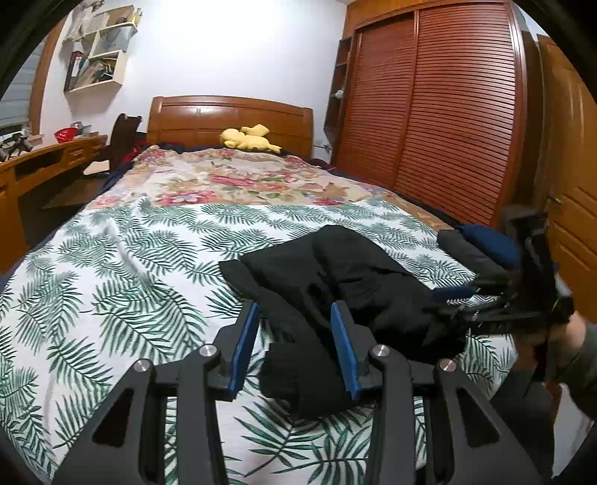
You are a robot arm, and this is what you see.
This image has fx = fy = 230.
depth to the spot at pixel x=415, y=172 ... 110.2 cm.
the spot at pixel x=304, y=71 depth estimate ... 172.5 cm.
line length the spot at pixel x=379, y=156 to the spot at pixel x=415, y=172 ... 34.0 cm.
